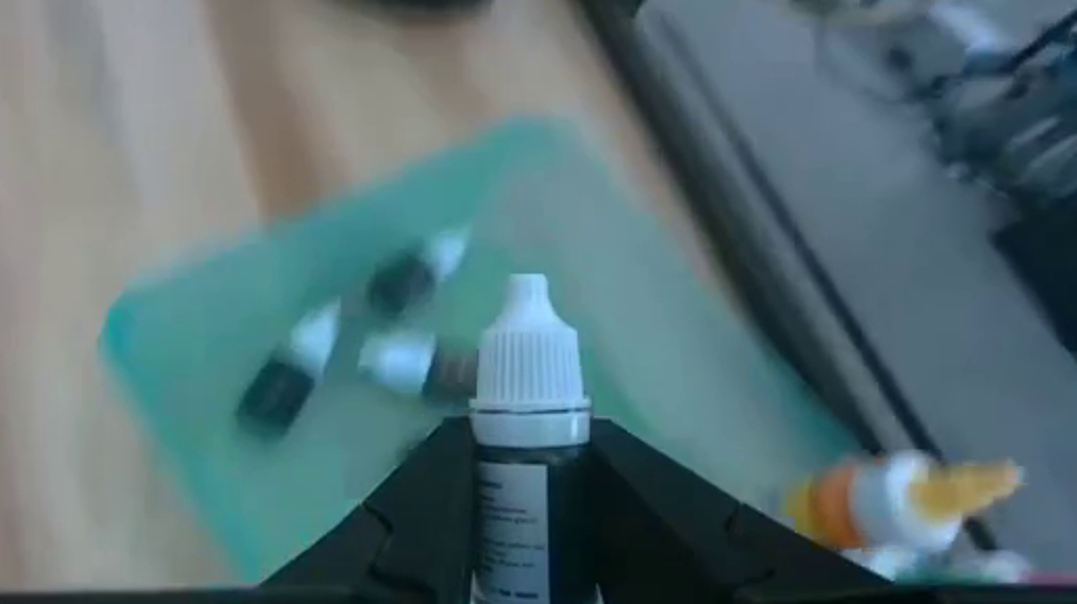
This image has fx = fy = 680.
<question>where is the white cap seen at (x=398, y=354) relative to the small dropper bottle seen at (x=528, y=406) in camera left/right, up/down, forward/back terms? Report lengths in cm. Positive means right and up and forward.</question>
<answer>[-3.2, +0.1, +15.5]</answer>
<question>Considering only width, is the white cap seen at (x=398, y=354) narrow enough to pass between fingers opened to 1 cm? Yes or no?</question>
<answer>no</answer>
